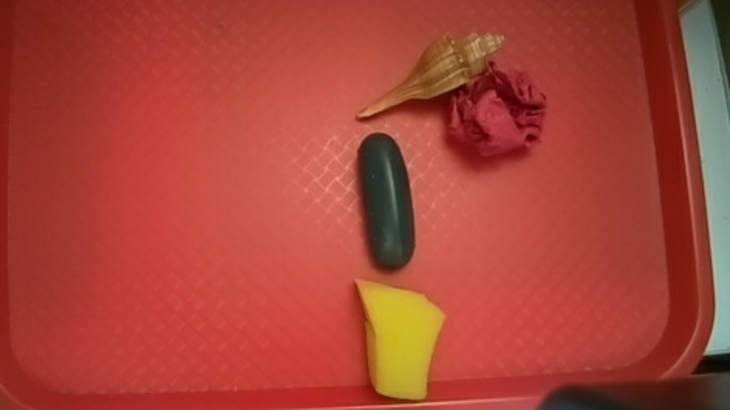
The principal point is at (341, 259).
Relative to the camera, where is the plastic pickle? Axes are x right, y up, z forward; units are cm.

2.3, 3.0, 26.1

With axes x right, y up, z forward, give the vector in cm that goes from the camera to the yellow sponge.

2.8, -3.7, 24.6

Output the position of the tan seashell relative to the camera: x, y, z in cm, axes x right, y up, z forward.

4.9, 9.5, 25.7

